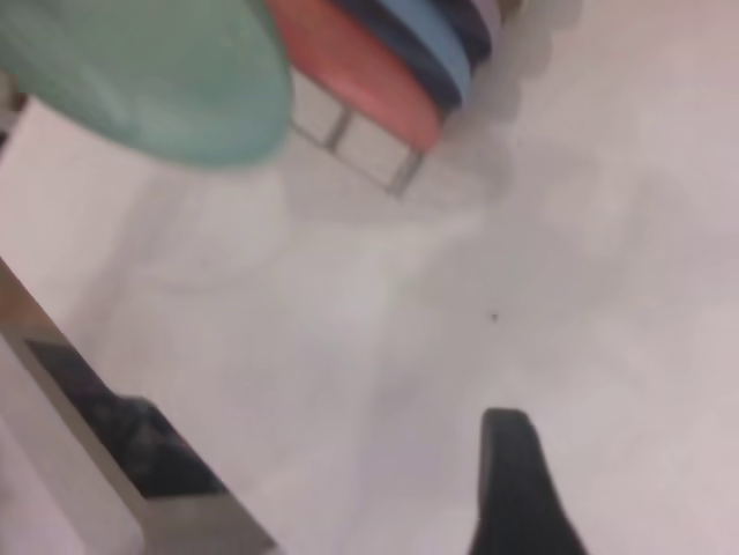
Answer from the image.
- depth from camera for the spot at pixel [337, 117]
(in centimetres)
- 58.0 centimetres
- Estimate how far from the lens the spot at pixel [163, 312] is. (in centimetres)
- 66.5 centimetres
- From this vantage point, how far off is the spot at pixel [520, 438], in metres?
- 0.111 metres
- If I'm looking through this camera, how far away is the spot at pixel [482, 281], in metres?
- 0.493 metres
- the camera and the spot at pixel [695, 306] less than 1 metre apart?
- yes
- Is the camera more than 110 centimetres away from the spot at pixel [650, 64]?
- no
